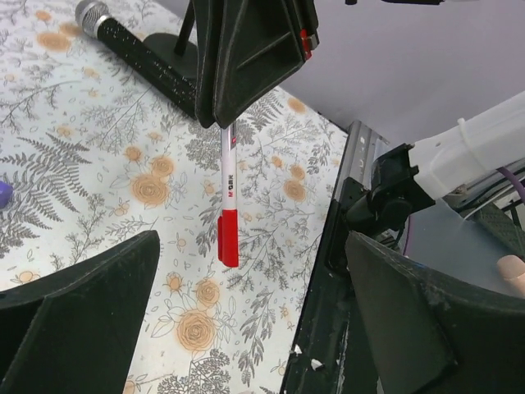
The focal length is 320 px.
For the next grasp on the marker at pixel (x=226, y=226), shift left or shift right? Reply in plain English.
Left, I think.

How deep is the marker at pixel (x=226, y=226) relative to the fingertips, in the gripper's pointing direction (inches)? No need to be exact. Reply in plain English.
I'd say 2 inches.

